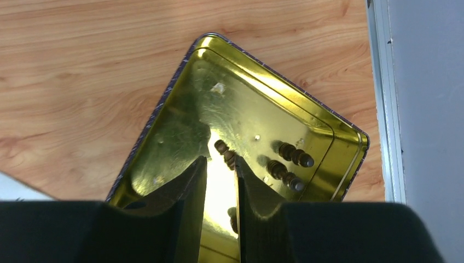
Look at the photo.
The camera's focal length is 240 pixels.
The forward distance from the fingertips along the gripper's axis to the gold tin @ (x=229, y=101) is 9 cm.
